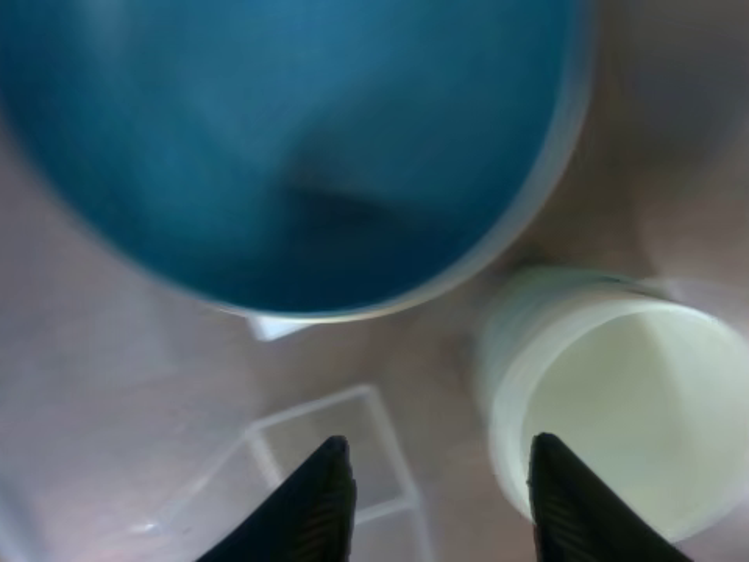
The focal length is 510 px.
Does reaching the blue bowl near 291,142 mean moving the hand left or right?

I'd say left.

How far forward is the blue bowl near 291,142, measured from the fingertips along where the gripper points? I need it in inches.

About 6.5 inches, forward only.

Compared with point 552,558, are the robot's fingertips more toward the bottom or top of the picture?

The robot's fingertips are nearer the top of the picture than point 552,558.

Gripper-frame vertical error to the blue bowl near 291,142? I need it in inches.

Move 1.1 inches up.

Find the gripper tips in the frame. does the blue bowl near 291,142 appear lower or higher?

The blue bowl near 291,142 is higher in the frame.

